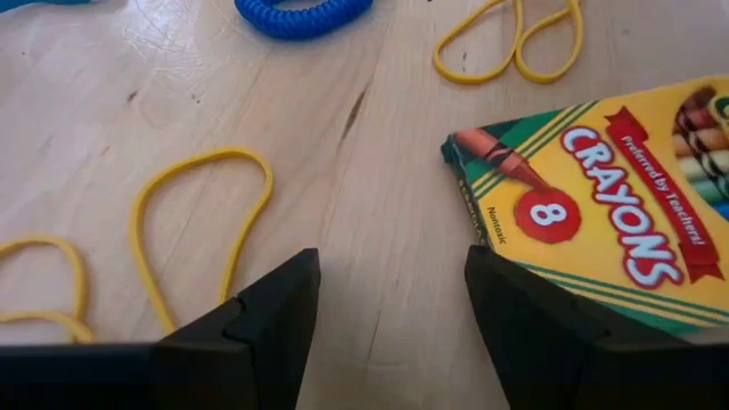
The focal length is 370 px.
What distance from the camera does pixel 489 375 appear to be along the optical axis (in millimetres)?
95

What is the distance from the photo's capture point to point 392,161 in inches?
4.73

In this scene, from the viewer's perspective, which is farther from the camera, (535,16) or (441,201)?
(535,16)

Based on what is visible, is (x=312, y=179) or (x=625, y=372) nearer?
(x=625, y=372)

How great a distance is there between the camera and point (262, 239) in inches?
4.37

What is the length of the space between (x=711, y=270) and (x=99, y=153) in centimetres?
18.6

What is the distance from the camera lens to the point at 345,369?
9.6 centimetres

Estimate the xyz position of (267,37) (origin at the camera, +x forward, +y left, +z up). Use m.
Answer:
(0.146, 0.038, 0.066)

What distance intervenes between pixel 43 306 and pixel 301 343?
0.083 meters

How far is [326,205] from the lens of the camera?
0.376 ft

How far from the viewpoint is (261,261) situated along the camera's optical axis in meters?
0.108

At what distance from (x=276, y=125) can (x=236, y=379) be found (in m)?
0.091

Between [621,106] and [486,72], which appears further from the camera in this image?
[486,72]

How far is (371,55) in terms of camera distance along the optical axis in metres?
0.139

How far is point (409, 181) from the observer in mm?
117

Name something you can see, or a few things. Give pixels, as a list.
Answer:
- yellow rubber band (193, 216)

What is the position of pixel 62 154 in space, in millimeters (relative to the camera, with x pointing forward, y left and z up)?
(130, 107, 17)

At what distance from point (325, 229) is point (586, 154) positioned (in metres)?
0.078
